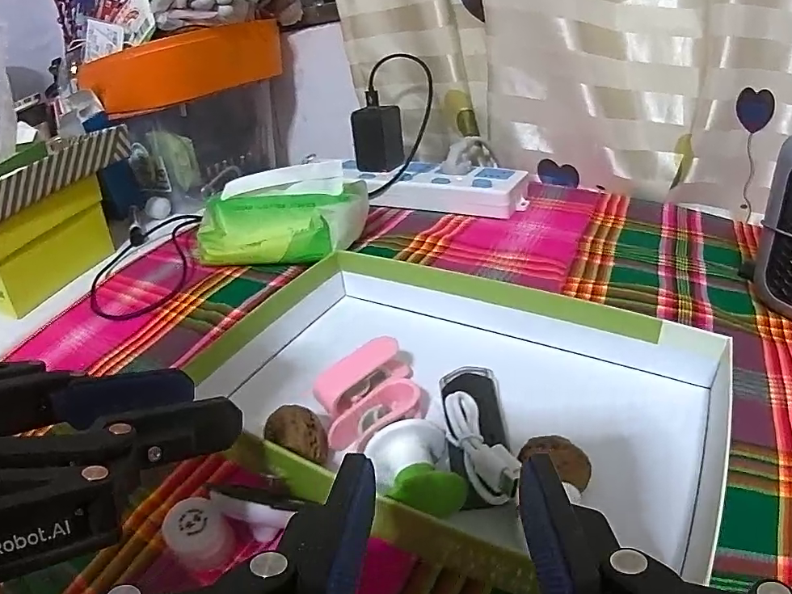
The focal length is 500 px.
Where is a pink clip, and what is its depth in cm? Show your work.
Pixel: (375, 364)
Edge pixels: (318, 400), (398, 353)
Size in the image = sqrt((398 - 318)**2 + (400 - 353)**2) = 93 px
Real size ~ 4.5 cm
Distance from the camera = focal length * real size / size in the image = 500 * 4.5 / 93 = 24.2 cm
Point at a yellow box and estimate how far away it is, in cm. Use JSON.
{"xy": [25, 259], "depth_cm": 34.9}
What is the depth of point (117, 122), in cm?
47.2
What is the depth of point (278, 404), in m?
0.249
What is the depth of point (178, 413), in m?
0.140
